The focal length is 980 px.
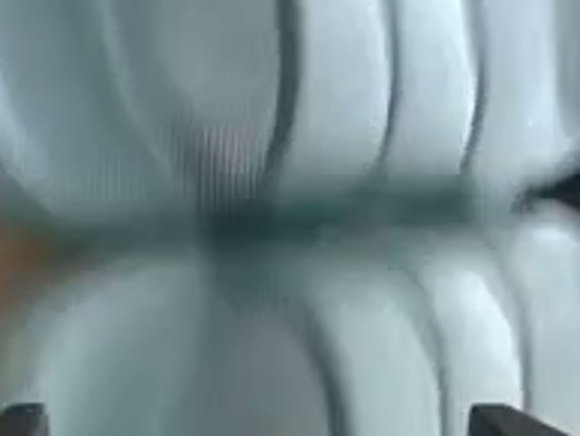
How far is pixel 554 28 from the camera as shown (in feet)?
0.694

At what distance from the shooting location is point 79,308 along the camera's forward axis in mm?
141

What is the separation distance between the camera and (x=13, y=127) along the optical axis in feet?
0.449

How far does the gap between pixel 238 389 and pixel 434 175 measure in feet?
0.193

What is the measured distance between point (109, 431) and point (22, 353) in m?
0.019

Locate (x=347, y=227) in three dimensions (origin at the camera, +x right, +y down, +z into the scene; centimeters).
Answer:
(1.0, 0.2, 17.5)

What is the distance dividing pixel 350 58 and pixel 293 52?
0.012 m

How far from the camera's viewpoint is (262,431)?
14.9 centimetres

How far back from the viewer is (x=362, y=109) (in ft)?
0.548

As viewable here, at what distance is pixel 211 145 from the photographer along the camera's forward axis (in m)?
0.156

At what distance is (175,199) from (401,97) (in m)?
0.045

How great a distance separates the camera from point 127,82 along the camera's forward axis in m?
0.152

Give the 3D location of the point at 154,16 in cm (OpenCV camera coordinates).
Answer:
(-2.1, -3.1, 15.4)

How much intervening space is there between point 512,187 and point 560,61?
3.2 centimetres

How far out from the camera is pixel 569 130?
22.0cm

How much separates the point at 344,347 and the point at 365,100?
4.3 centimetres

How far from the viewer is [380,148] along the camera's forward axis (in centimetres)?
17.1

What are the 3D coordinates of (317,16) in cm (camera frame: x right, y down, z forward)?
(0.4, -3.2, 15.8)
